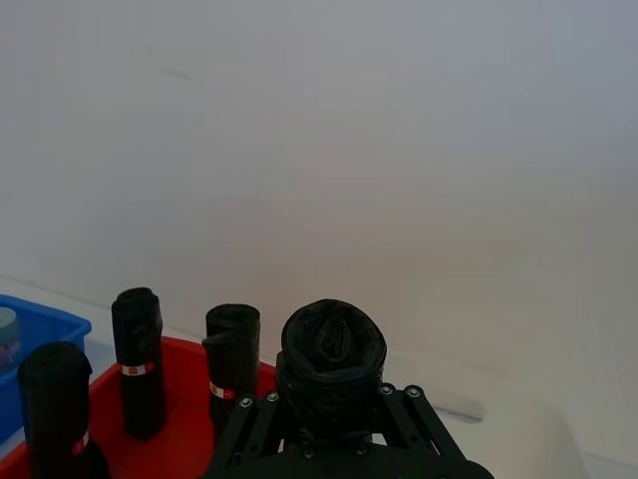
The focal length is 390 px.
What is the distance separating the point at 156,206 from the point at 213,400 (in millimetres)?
267

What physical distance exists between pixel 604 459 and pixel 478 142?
0.392m

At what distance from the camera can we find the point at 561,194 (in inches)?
14.20

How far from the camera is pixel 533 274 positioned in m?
0.393

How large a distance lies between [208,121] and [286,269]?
0.194m

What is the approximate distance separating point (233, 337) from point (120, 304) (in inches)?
4.30

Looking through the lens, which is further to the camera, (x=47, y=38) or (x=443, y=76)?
(x=47, y=38)

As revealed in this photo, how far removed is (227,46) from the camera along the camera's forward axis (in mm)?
409

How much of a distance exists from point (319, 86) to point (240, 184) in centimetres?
14.3

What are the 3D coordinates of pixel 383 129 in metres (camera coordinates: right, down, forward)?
(0.065, -0.110, 0.391)

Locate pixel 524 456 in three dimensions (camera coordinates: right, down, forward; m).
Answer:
(0.194, 0.203, 0.365)

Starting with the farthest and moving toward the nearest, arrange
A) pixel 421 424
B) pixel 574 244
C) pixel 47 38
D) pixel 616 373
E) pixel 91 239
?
pixel 91 239
pixel 47 38
pixel 616 373
pixel 574 244
pixel 421 424

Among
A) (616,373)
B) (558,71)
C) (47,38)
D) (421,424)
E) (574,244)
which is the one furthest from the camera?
(47,38)

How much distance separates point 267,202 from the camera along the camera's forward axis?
45.6 cm

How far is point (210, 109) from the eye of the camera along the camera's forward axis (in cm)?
43.7

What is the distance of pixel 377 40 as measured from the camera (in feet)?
1.199

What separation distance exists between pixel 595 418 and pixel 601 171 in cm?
27.6

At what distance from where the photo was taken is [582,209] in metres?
0.359

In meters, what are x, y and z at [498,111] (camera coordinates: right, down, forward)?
(0.164, -0.117, 0.354)

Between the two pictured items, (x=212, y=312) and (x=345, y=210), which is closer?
(x=212, y=312)

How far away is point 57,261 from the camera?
595 mm

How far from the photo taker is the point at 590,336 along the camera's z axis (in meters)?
0.397
